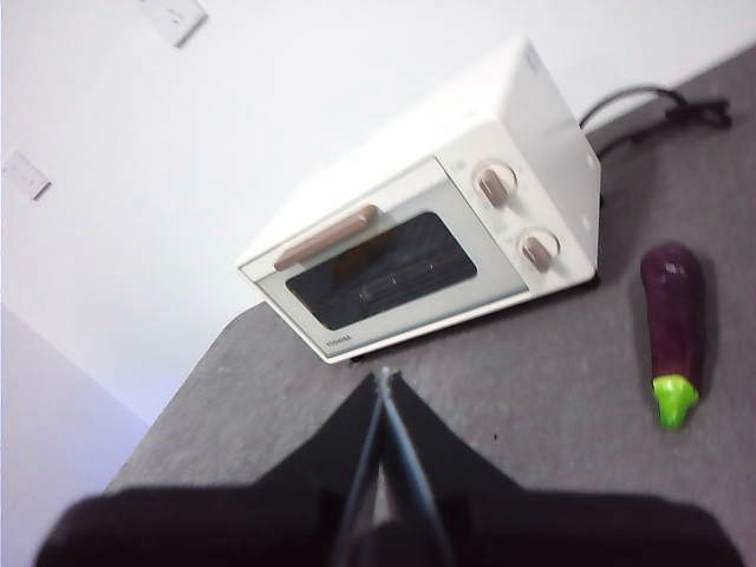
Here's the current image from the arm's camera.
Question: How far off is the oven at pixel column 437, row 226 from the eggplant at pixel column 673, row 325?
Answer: Roughly 0.212 m

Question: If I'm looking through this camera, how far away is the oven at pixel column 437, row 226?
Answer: Roughly 0.497 m

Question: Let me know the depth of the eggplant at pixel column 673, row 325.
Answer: Roughly 0.378 m

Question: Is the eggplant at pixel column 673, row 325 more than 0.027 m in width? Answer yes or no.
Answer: Yes

